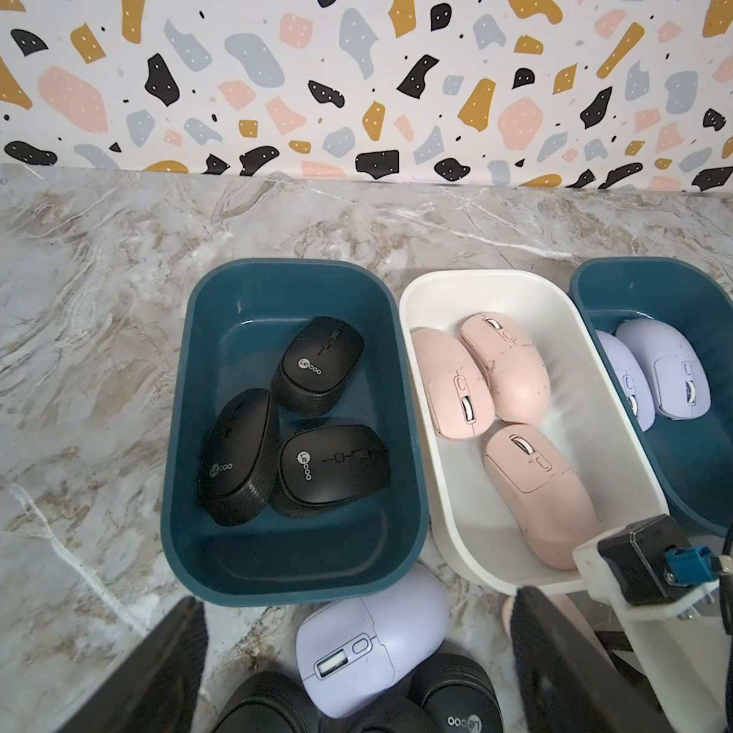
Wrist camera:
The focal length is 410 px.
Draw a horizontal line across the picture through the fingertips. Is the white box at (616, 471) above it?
Yes.

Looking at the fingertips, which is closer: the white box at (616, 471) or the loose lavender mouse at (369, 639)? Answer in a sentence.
In the comparison of the white box at (616, 471) and the loose lavender mouse at (369, 639), the gripper's nearest is the loose lavender mouse.

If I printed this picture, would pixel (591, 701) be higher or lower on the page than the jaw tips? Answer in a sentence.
In the picture, pixel (591, 701) appears lower than the jaw tips.

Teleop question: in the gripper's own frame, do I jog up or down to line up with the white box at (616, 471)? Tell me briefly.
It's down in the gripper's frame.

